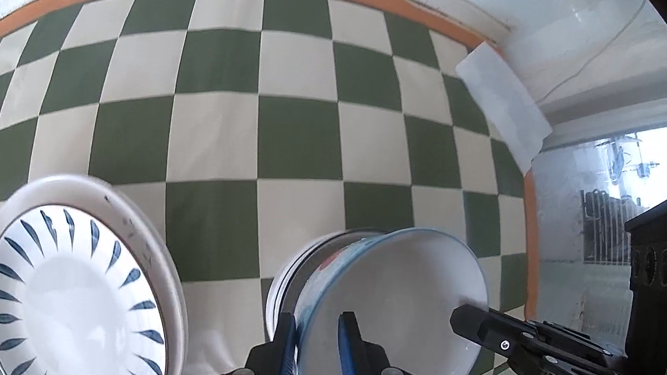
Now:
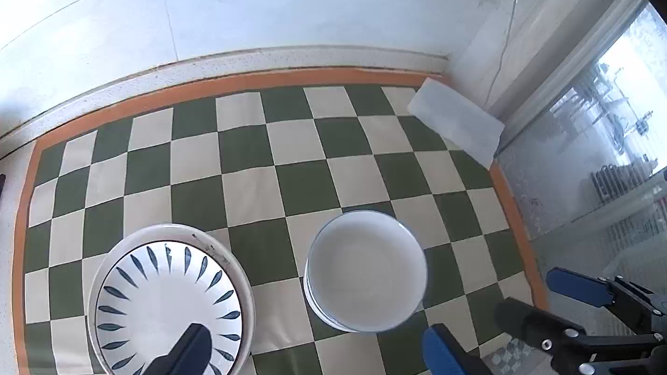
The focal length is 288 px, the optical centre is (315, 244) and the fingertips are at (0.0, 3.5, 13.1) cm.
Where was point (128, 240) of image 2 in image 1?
[25, 194]
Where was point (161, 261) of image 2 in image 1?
[61, 236]
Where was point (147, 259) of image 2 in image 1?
[44, 229]
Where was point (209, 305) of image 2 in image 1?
[122, 311]
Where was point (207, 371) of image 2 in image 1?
out of view
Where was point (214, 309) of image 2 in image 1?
[128, 318]
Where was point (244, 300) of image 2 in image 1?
[169, 312]
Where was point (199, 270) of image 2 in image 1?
[109, 259]
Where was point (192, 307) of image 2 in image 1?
[100, 310]
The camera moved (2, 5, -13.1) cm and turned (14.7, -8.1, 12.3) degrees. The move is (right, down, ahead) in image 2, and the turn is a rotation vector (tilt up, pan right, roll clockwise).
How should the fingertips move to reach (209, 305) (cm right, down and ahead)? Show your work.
Match in image 1: (122, 311)
Lens distortion: too large to triangulate
Estimated depth ~ 29.5 cm
Right of the camera ~ -11.6 cm
Down from the camera ~ 6.6 cm
Offset = (right, down, depth) - fingertips = (-11.6, 6.6, 29.5) - (0.0, 3.5, 13.1) = (-11.6, 3.1, 16.4) cm
Between the fingers? no
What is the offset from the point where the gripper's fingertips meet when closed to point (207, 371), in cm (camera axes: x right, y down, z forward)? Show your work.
Match in image 1: out of view, so can't triangulate
Estimated depth ~ 26.9 cm
Right of the camera ~ -11.6 cm
Down from the camera ~ 13.5 cm
Offset = (right, down, depth) - fingertips = (-11.6, 13.5, 26.9) - (0.0, 3.5, 13.1) = (-11.6, 10.0, 13.8) cm
Between the fingers? no
